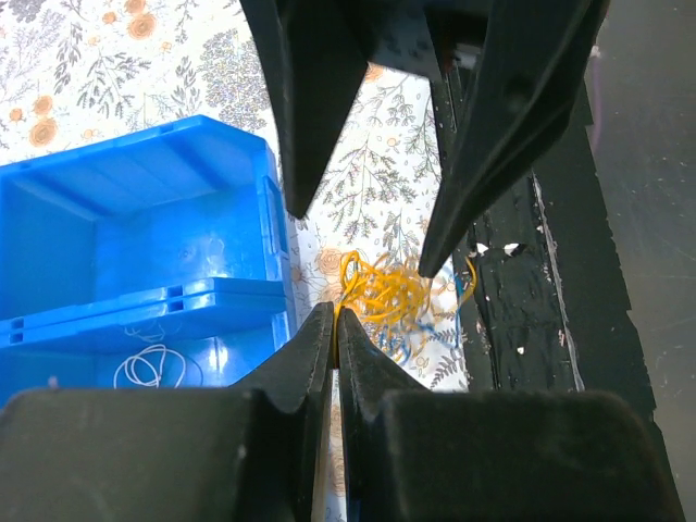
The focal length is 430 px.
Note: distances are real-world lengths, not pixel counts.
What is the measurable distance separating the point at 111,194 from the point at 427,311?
0.33m

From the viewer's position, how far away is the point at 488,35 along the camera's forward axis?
0.356 ft

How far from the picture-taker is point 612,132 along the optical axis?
0.40 meters

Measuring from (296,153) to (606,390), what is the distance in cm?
32.9

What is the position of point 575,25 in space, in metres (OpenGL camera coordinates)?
(0.054, 0.055, -0.096)

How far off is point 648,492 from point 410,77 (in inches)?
18.70

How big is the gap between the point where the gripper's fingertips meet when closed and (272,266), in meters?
0.22

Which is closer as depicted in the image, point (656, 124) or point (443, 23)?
point (443, 23)

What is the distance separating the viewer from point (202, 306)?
0.30 meters

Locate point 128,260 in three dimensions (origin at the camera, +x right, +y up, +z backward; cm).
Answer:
(-22.3, 0.5, -45.0)

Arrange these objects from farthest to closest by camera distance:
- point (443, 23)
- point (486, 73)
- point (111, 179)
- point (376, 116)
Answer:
point (376, 116) > point (111, 179) > point (443, 23) > point (486, 73)

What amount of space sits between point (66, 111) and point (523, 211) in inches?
21.43

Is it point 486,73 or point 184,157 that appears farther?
point 184,157

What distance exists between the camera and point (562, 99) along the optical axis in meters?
0.12

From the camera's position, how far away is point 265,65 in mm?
157

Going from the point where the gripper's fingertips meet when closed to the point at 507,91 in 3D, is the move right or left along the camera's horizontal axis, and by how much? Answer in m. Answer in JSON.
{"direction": "right", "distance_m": 0.047}

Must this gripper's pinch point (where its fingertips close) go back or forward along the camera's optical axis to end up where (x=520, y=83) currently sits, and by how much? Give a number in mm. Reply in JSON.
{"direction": "back", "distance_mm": 37}

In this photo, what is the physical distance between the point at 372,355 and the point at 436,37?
12.2cm

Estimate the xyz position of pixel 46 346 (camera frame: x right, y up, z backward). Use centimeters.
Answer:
(-23.6, -6.6, -34.0)

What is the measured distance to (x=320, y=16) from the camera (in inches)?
6.05

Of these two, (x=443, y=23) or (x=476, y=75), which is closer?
(x=476, y=75)

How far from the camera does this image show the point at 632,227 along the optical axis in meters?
0.38

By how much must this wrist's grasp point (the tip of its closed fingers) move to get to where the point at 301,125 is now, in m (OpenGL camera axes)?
(-0.014, 0.073, -0.020)

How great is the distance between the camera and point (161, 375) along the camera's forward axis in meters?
0.41

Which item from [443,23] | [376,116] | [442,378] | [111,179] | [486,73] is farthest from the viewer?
[376,116]

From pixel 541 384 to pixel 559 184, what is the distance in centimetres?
18.4

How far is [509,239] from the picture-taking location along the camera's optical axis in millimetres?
394
